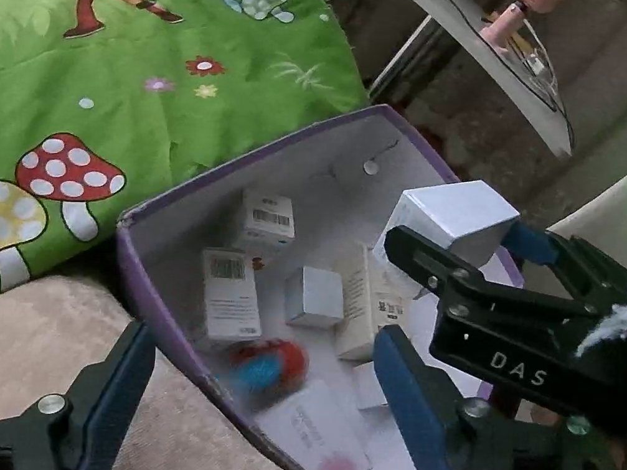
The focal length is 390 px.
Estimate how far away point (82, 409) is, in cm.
7.2
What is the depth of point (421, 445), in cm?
7.2
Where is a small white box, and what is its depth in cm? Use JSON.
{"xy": [312, 291], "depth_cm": 31.3}
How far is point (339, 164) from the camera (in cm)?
43.1
